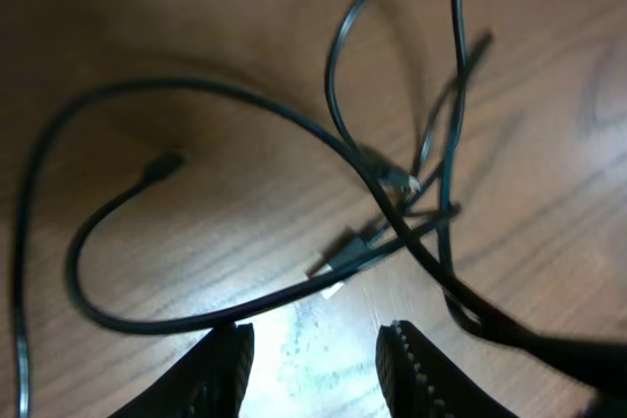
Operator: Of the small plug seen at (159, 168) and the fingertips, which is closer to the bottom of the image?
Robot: the fingertips
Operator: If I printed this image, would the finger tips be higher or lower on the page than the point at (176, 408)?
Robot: higher
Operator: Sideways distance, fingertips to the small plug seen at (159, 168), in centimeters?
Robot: 6.8 to the left
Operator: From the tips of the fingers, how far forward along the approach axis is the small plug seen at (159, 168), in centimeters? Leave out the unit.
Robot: 8.4
